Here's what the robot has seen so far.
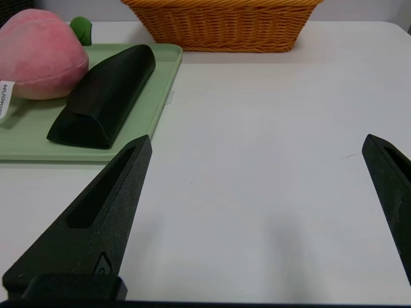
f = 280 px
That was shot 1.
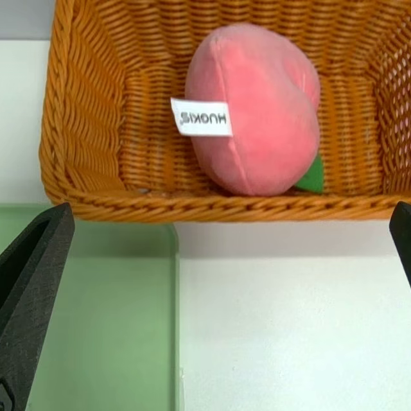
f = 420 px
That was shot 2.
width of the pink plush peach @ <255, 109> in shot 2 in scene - 97 mm
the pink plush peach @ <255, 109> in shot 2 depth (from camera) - 247 mm
